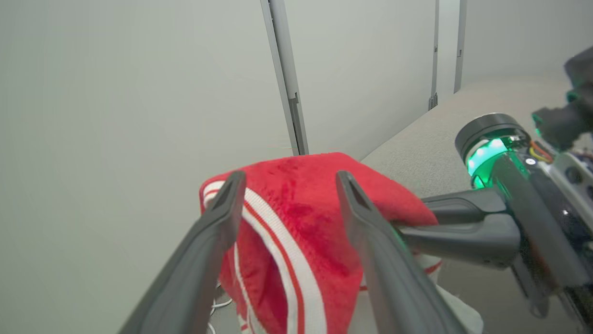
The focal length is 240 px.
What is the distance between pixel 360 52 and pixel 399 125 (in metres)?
0.52

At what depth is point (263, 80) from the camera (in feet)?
2.12

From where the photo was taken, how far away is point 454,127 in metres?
0.60

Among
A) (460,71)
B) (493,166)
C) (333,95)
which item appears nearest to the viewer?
(493,166)

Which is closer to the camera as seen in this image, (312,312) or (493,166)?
(312,312)

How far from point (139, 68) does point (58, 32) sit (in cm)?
12.7

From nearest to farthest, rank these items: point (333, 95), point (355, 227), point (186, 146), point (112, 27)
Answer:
point (355, 227), point (112, 27), point (186, 146), point (333, 95)

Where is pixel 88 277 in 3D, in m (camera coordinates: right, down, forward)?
(-0.439, 0.234, 0.480)

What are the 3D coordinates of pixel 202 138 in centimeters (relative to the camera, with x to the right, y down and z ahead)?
(-22.9, -7.1, 57.2)

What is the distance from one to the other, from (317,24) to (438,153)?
0.53 metres

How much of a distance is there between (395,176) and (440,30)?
1082 mm

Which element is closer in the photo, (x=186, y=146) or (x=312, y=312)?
(x=312, y=312)

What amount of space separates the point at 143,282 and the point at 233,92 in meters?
0.52

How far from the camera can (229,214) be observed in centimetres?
8.3

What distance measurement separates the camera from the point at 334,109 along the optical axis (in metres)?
0.87

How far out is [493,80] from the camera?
956 millimetres

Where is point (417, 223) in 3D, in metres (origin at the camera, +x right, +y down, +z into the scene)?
(0.065, 0.030, 0.125)

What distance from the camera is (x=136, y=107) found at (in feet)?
1.52

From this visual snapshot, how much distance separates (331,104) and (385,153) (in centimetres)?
33.1

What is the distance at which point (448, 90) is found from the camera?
125.7 centimetres

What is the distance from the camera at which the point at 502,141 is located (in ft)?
0.47

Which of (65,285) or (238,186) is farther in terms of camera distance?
(65,285)

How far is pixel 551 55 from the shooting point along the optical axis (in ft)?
2.74
